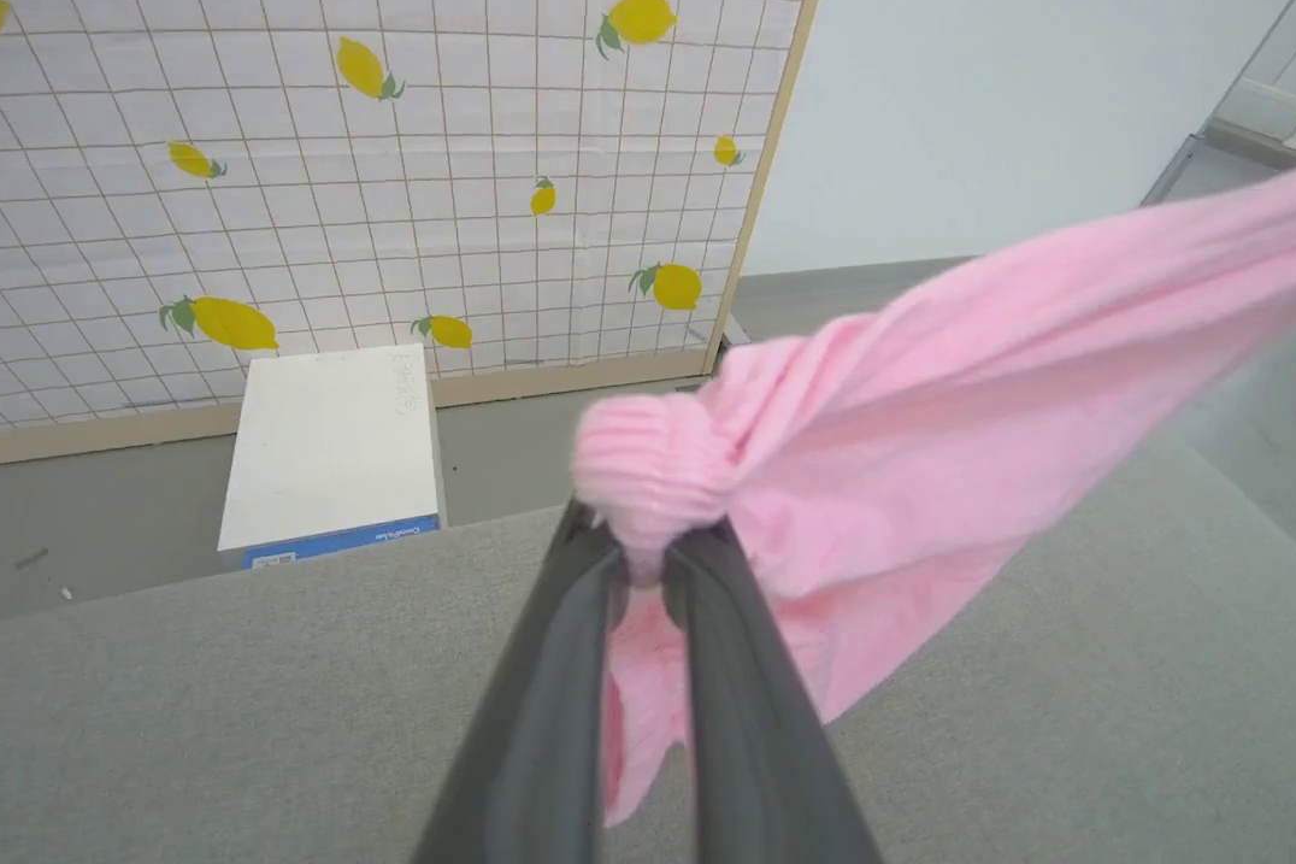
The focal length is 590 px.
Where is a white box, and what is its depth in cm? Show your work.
Location: (331, 448)
Endpoints: (231, 465), (437, 443)
Size in pixels = √((437 - 231)² + (465 - 443)²) = 207 px
True size ≈ 23.1 cm
Depth = focal length × true size / size in pixels = 590 × 23.1 / 207 = 65.8 cm
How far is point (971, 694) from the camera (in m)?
0.354
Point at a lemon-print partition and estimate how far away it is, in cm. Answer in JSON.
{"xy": [336, 178], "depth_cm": 63.6}
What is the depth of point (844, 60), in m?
0.893
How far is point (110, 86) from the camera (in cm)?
51.4
